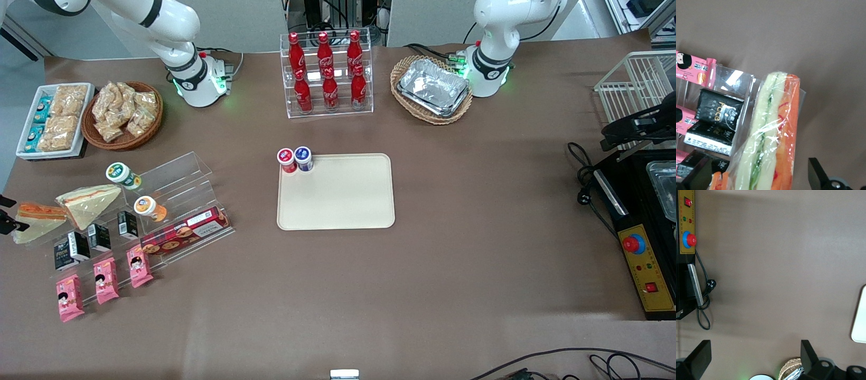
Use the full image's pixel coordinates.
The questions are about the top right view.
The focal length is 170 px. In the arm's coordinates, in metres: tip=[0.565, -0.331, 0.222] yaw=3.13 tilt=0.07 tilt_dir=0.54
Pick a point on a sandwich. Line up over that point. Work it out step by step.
Sandwich: pixel (771, 133)
Going straight down, the gripper lands at: (761, 159)
Error right in the image ≈ 0.010 m
Error up in the image ≈ 0.021 m
Image right, in the arm's axes = (cos(yaw), sin(yaw)) = (cos(3.13), sin(3.13)) = (-1.000, 0.012)
Image up, in the arm's axes = (-sin(yaw), cos(yaw)) = (-0.012, -1.000)
Move = error right × image right + error up × image up = 0.010 × (-1.000, 0.012) + 0.021 × (-0.012, -1.000) = (-0.010, -0.021) m
New position = tip + move = (0.565, -0.331) + (-0.010, -0.021) = (0.555, -0.352) m
Distance to move = √((-0.010)² + (-0.021)²) = 0.023 m
Lined up before moving (within 0.02 m)? 0.023 ≥ 0.02, so no
